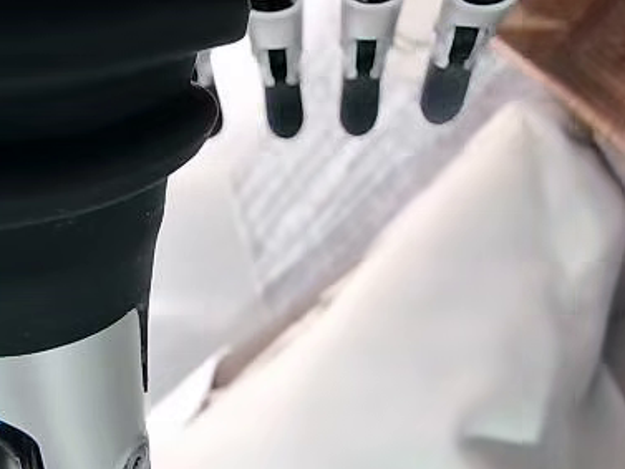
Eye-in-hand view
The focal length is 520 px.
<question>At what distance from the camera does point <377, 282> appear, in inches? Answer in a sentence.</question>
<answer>Along the camera's viewing axis, point <377, 282> is 17 inches out.</answer>
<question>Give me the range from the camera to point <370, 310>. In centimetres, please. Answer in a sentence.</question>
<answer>From where the picture was taken, point <370, 310> is about 42 centimetres away.</answer>
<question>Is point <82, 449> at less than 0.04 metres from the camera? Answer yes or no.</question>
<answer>No</answer>
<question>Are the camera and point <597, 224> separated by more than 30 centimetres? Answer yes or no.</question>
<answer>Yes</answer>
